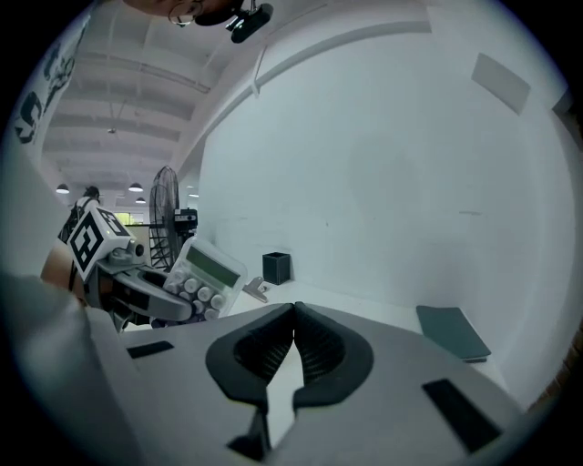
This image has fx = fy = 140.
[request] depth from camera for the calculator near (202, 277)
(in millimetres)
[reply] 150 mm
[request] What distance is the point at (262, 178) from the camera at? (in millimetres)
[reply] 765 mm
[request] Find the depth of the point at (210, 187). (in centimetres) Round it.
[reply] 126 cm
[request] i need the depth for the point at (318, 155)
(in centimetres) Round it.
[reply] 56 cm
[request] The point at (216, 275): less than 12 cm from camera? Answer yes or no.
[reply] No
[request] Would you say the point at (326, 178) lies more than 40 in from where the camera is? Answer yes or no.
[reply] No
